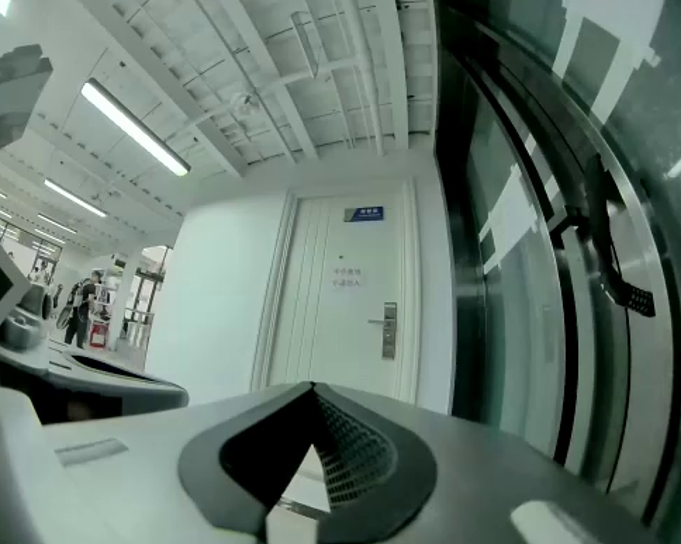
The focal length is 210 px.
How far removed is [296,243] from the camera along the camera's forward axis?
162.0 centimetres

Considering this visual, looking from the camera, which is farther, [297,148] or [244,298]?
[297,148]

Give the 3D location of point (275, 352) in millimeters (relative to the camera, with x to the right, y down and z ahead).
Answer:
(-462, 573, 1411)

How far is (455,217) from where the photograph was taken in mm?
1206

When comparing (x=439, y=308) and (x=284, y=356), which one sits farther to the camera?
(x=284, y=356)

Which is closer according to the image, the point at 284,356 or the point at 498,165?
the point at 498,165

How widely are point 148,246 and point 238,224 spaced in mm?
3291

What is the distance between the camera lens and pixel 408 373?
3.596 feet

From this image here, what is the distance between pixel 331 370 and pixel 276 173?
179.1 centimetres

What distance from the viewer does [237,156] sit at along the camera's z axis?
76.82 inches

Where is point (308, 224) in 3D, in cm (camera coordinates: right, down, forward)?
(-24.6, -37.8, 164.0)

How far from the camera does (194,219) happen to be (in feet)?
6.960

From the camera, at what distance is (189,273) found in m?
1.878

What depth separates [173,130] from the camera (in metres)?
1.491

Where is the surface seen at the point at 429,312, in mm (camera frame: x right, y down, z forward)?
(516, 231, 1174)

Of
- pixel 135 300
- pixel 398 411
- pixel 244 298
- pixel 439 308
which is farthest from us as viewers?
pixel 135 300

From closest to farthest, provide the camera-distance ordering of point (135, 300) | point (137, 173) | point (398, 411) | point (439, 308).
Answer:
point (398, 411) < point (439, 308) < point (137, 173) < point (135, 300)

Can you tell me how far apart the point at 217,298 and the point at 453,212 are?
1905 mm

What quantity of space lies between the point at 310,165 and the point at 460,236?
1.383 metres

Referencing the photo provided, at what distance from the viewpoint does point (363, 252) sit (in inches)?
56.50

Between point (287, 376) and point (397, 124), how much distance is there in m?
2.034

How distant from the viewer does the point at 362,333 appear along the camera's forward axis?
4.204 ft

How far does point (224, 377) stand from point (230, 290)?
714mm
